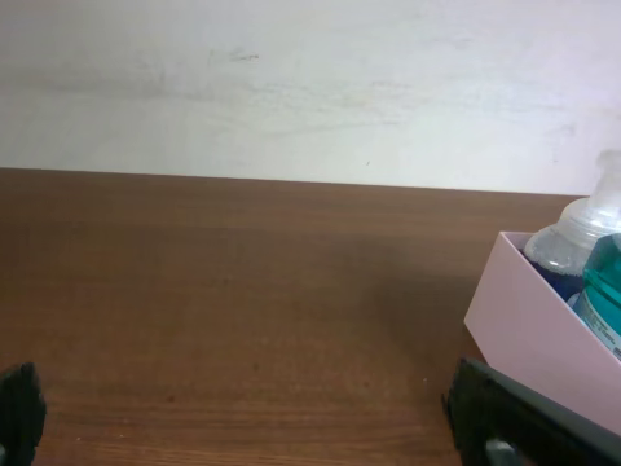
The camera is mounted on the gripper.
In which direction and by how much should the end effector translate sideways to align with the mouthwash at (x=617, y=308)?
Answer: That's 7.5 in right.
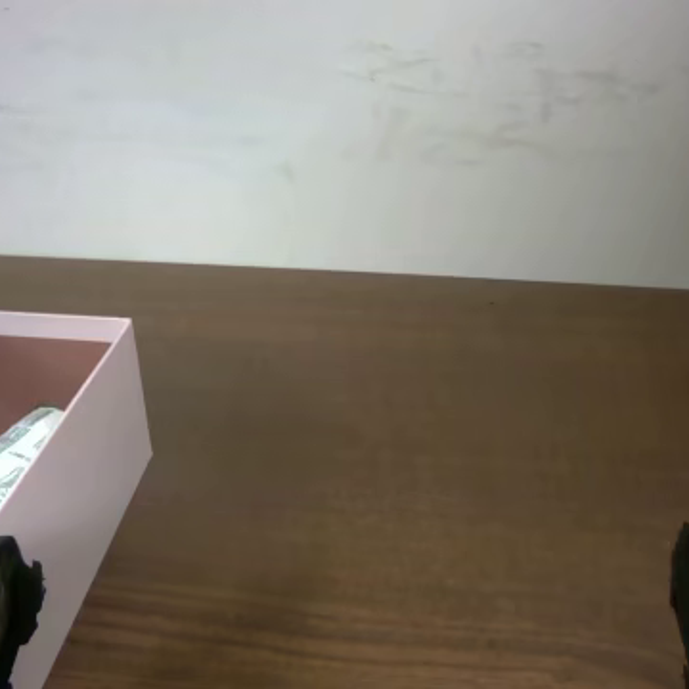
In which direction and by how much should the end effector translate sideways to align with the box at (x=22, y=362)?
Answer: That's 6.7 in left.
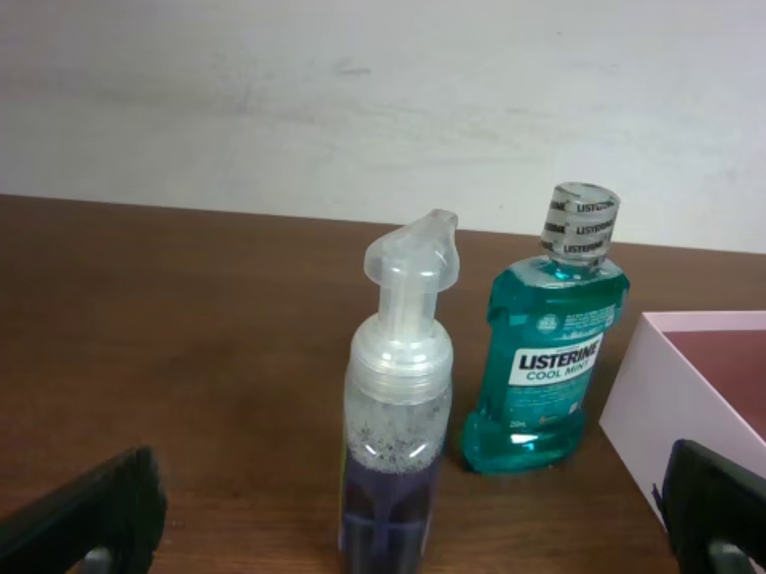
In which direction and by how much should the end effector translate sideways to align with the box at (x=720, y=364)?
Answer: That's 7.6 in right.
